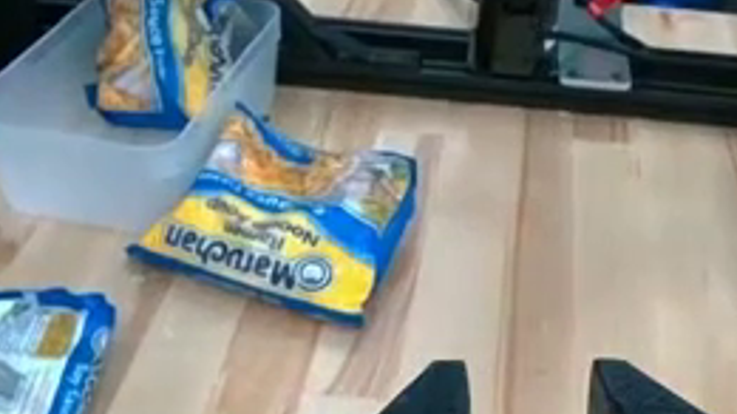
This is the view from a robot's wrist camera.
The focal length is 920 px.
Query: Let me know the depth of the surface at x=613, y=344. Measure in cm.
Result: 46.7 cm.
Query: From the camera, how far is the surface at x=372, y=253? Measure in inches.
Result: 19.1 in.
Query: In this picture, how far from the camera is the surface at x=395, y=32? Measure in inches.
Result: 27.2 in.
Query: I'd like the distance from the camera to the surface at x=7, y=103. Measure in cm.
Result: 55.2 cm.
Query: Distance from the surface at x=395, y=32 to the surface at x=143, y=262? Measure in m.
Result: 0.272 m.
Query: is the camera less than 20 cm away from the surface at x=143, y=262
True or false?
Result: False.
